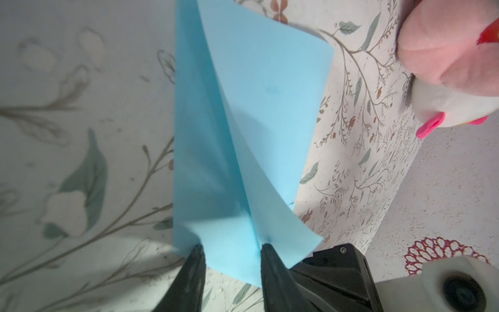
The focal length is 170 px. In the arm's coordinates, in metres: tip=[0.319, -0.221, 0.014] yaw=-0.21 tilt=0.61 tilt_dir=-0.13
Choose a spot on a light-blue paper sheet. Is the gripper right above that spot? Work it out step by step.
Light-blue paper sheet: pixel (252, 70)
Where the gripper would land: (221, 239)
Offset right in the picture ~ 0.019 m
Offset up in the picture ~ 0.085 m
Picture right, in the arm's axes = (cos(yaw), sin(yaw)) = (cos(-0.21), sin(-0.21)) = (0.978, -0.208)
Picture up, in the arm's axes = (-sin(yaw), cos(yaw)) = (0.208, 0.978)
Move = offset right * picture right + offset up * picture up = 0.019 * (0.978, -0.208) + 0.085 * (0.208, 0.978) = (0.036, 0.079) m
Goal = tip + move = (0.319, -0.221) + (0.036, 0.079) = (0.355, -0.142) m
Distance to move = sqrt(0.036**2 + 0.079**2) = 0.087 m
Lined up (within 0.02 m)? 0.087 >= 0.02, so no
